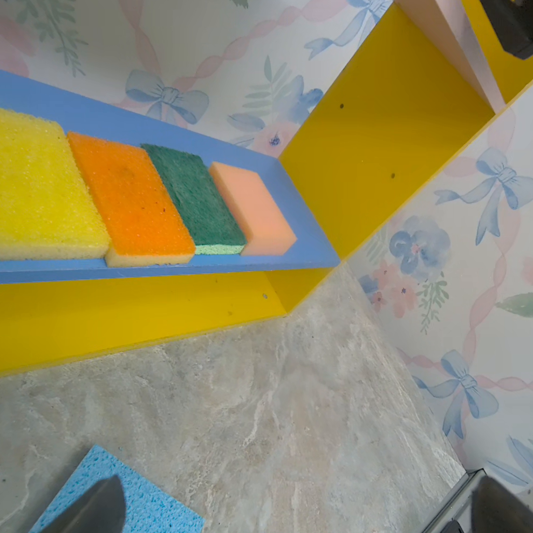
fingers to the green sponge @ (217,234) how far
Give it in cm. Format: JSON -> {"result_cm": 27.9}
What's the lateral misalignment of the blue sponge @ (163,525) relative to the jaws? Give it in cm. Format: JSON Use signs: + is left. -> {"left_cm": 11.4}
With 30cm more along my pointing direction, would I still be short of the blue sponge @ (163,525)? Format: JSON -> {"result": false}
